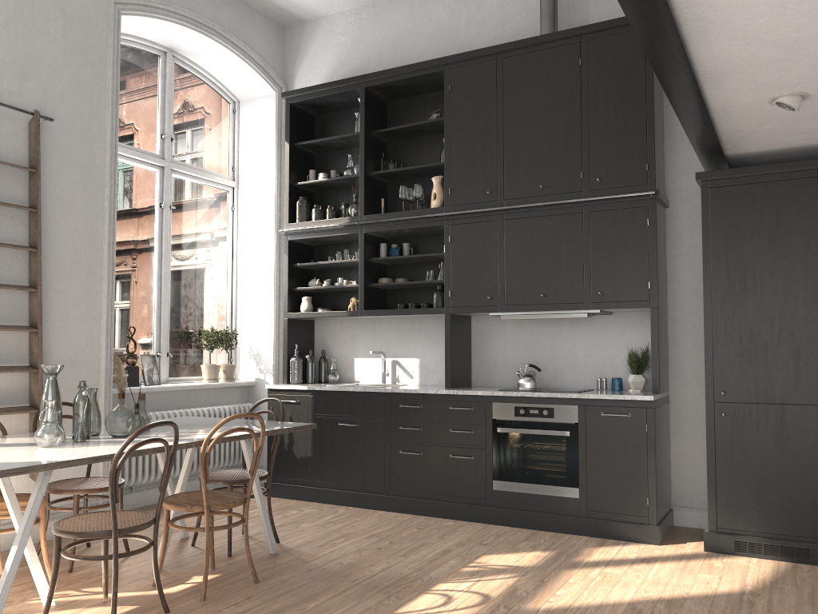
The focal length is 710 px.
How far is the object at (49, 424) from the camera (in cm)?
338.0
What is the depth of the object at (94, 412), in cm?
381.1
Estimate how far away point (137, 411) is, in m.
3.92
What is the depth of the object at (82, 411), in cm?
367.8
